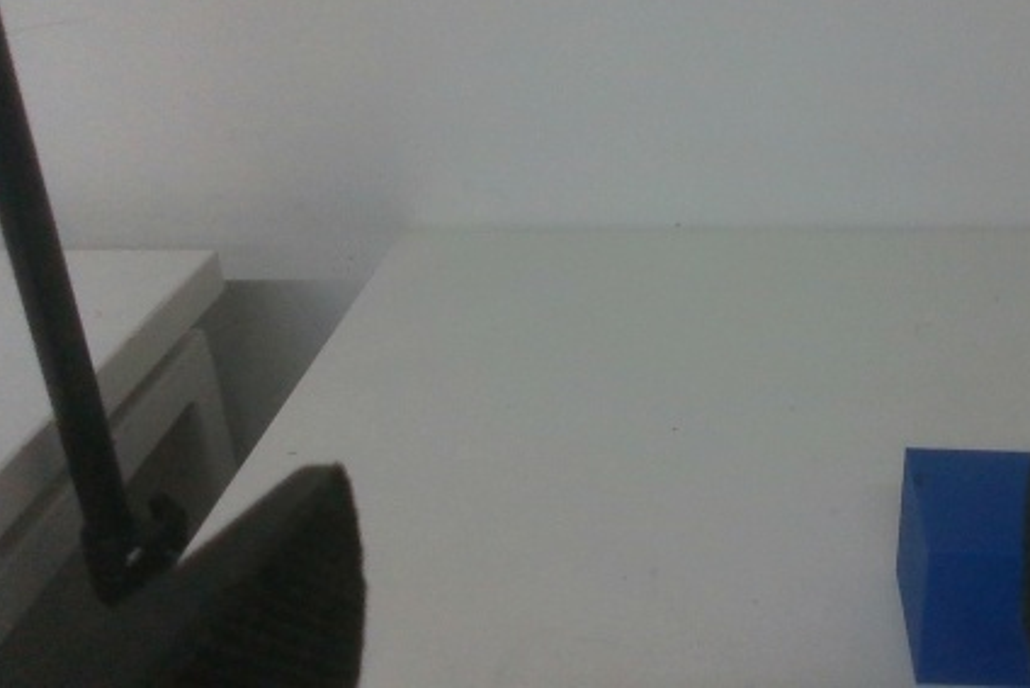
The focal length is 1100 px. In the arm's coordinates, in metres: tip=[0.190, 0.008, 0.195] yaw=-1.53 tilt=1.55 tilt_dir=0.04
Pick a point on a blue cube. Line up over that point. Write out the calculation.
Blue cube: at (972, 596)
Where the gripper would land: below the image
Error right in the image ≈ 0.079 m
Error up in the image ≈ 0.150 m
Image right, in the arm's axes = (cos(yaw), sin(yaw)) = (cos(-1.53), sin(-1.53)) = (0.041, -0.999)
Image up, in the arm's axes = (-sin(yaw), cos(yaw)) = (0.999, 0.041)
Move = error right × image right + error up × image up = 0.079 × (0.041, -0.999) + 0.150 × (0.999, 0.041) = (0.153, -0.073) m
Target = tip + move = (0.190, 0.008) + (0.153, -0.073) = (0.343, -0.065) m
Length of the move = √(0.153² + (-0.073)²) = 0.170 m
Lined up already (within 0.02 m)? 0.170 ≥ 0.02, so no
